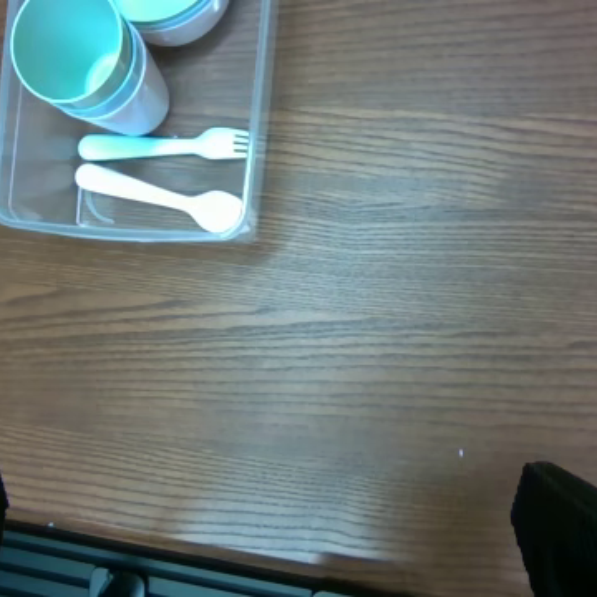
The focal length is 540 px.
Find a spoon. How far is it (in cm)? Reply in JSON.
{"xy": [213, 208], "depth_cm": 42.7}
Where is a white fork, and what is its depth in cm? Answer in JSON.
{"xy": [219, 143], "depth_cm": 42.6}
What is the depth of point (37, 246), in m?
0.47
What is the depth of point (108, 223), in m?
0.46
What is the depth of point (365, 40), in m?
0.42
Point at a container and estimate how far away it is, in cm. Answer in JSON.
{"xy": [216, 72], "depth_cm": 44.6}
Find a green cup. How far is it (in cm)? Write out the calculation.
Location: (68, 42)
Opposite edges: (12, 54), (131, 54)
Size in the image = 131 − 12 = 119 px
True size ≈ 7.6 cm
Depth = focal length × true size / size in the image = 540 × 7.6 / 119 = 34.5 cm
